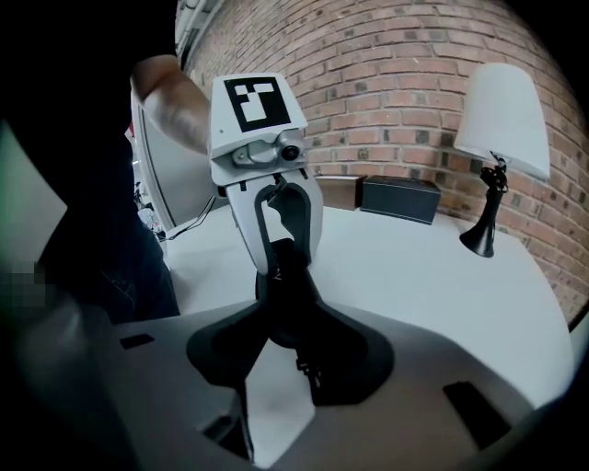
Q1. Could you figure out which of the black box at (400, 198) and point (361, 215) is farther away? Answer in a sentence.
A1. I think point (361, 215).

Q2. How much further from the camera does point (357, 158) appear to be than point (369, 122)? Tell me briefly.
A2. Around 9.1 cm, I think.

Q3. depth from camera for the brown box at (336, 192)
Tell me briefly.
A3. Looks like 42.7 cm.

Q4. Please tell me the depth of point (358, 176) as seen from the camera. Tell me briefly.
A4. About 45.6 cm.

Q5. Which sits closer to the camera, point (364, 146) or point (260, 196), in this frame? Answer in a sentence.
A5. The closer one is point (260, 196).

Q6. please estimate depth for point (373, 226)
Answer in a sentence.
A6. It's about 32.0 cm away.

